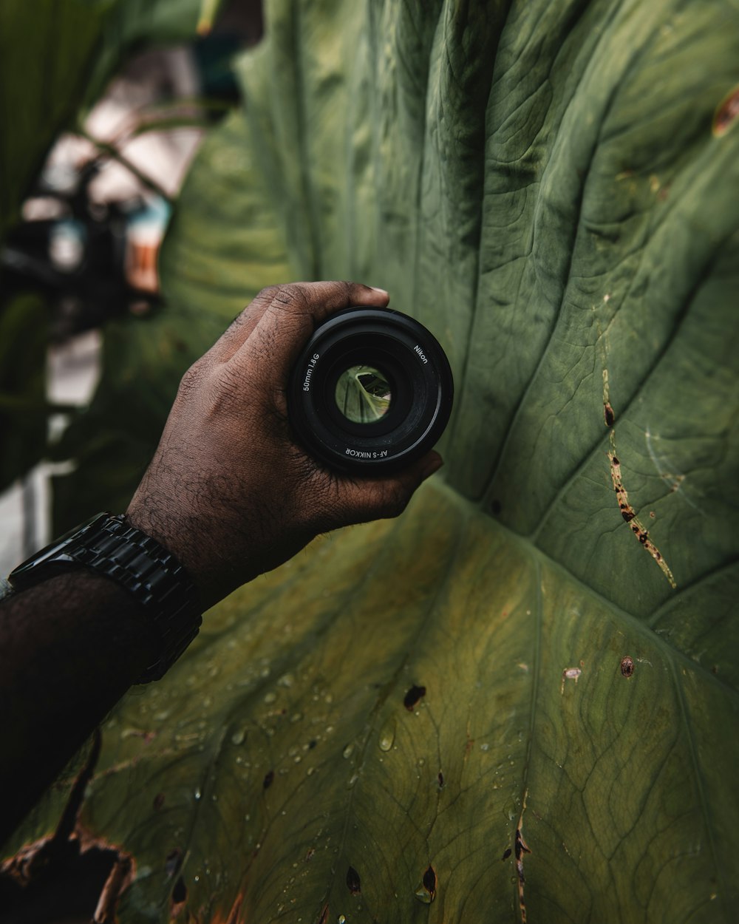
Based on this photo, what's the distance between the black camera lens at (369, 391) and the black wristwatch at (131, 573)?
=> about 12.8 cm
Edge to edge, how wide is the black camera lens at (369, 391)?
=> about 7.1 cm
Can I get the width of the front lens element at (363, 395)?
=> about 2.6 cm
